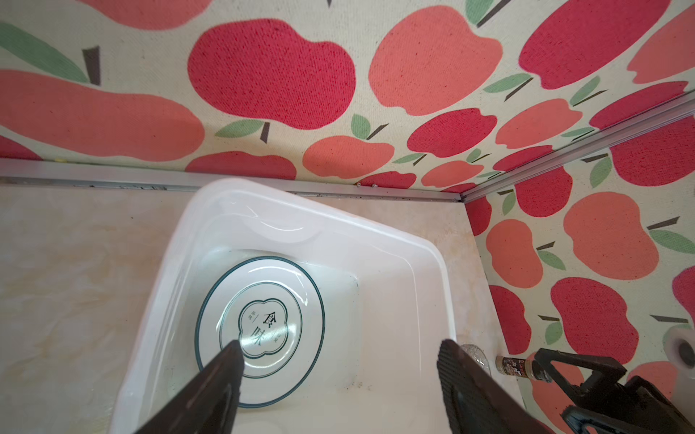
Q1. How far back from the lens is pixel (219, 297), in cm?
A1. 32.6 centimeters

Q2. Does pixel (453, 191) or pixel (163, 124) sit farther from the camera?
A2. Pixel (453, 191)

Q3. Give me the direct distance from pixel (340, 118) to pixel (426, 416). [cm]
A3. 38.9 centimeters

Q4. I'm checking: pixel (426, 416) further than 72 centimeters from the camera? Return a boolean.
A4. False

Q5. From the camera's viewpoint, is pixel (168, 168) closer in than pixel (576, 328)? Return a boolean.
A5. True

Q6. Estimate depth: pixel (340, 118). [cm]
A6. 35.8 centimeters

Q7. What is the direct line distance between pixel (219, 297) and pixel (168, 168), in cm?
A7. 20.7 centimeters

